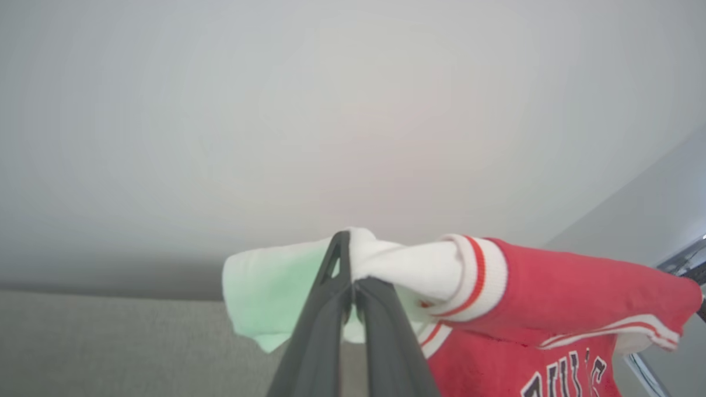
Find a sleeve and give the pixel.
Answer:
(264, 294)

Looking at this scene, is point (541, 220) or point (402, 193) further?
point (541, 220)

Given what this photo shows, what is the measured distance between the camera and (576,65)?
328mm

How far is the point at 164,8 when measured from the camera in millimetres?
216

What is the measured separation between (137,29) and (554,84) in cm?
42.7

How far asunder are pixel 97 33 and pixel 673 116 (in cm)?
72.6

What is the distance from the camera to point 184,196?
0.331m

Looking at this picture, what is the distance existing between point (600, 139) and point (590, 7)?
217 millimetres

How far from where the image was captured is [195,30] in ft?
0.755

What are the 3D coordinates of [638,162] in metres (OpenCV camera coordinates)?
(0.513, -0.065, 0.488)

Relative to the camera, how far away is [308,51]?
0.260 metres

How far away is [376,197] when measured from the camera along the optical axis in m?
0.401

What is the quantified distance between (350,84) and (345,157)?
0.086m

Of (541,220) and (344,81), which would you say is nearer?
(344,81)

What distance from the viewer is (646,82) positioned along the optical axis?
0.365m

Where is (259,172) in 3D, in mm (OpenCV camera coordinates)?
(-107, -30, 333)

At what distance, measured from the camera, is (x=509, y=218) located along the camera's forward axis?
511mm
